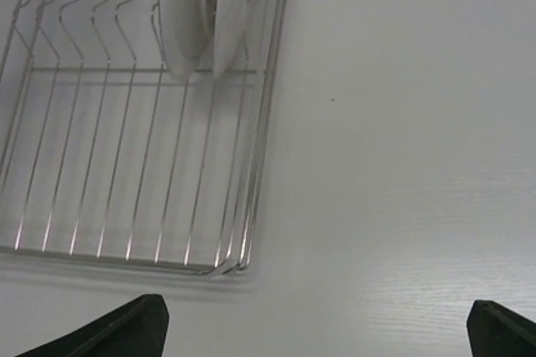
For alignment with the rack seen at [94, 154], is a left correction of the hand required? Yes.
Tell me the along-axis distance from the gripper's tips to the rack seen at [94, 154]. 32.4cm.
